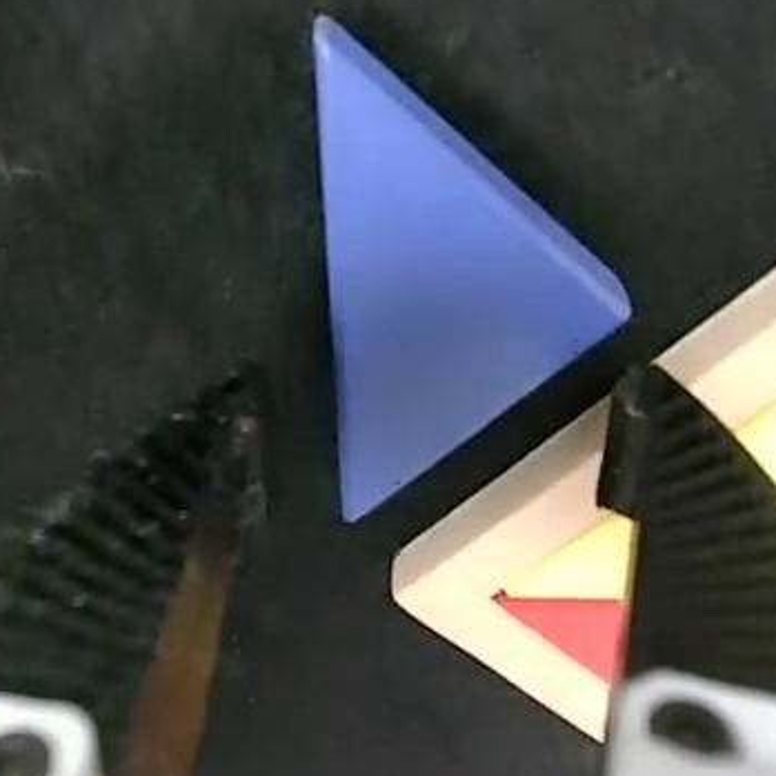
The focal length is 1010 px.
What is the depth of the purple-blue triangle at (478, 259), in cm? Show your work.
Physical span ≈ 3.1 cm
Edges: (325, 269), (591, 252)
Span in the image = √((591 - 325)² + (269 - 252)²) = 267 px
Depth = focal length × physical span / span in the image = 1010 × 3.1 / 267 = 11.7 cm
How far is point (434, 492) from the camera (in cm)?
14.1
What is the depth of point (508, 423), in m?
0.135
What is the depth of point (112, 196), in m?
0.116
